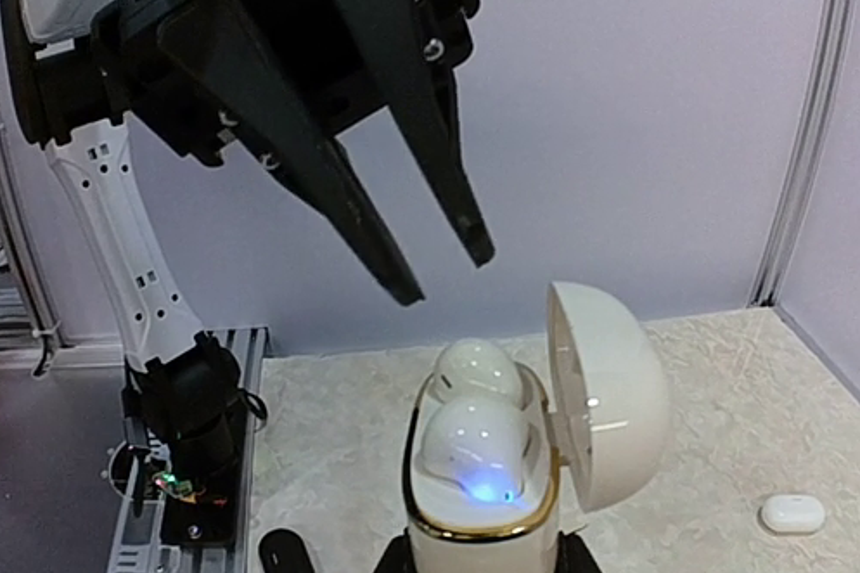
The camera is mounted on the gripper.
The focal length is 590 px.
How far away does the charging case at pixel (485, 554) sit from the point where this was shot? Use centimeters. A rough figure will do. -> Depth: 7 cm.
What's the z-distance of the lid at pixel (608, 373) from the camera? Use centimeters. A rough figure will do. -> 8 cm or so.
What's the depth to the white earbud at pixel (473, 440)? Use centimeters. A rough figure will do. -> Close to 7 cm.
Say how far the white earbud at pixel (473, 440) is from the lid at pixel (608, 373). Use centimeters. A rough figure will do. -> 2 cm
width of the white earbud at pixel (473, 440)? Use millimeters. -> 14 mm or so.
